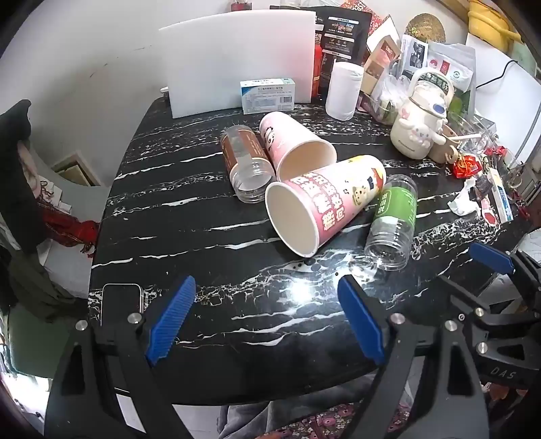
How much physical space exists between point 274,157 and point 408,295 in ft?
0.846

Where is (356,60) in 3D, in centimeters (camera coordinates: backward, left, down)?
(-36.8, -22.1, -38.5)

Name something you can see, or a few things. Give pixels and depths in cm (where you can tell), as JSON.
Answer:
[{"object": "black marble table", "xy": [202, 320], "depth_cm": 20.6}, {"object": "paper roll", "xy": [343, 89], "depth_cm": 36.8}, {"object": "blue-white box", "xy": [268, 96], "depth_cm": 40.8}, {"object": "white board", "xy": [236, 57], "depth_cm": 36.1}, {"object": "phone", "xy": [121, 304], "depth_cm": 20.2}, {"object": "green-label clear jar", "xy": [394, 222]}]

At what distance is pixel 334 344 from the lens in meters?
0.188

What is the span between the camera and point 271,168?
26.7cm

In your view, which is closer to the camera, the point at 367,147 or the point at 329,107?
the point at 367,147

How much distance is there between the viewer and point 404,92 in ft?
0.952

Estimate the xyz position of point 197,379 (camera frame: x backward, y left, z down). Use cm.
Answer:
(-16.6, 7.5, 17.8)

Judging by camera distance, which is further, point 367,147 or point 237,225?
point 367,147

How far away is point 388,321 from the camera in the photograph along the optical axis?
67 millimetres

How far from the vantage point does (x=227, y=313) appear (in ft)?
0.692

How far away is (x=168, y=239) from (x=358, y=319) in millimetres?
255

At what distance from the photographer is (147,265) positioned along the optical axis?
24.1 cm

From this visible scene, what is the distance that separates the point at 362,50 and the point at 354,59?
1.44 inches

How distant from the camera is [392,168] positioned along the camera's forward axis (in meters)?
0.339

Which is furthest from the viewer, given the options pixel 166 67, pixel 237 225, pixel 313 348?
pixel 166 67

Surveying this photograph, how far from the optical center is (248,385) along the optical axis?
0.165 metres

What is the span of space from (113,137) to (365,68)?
2.922ft
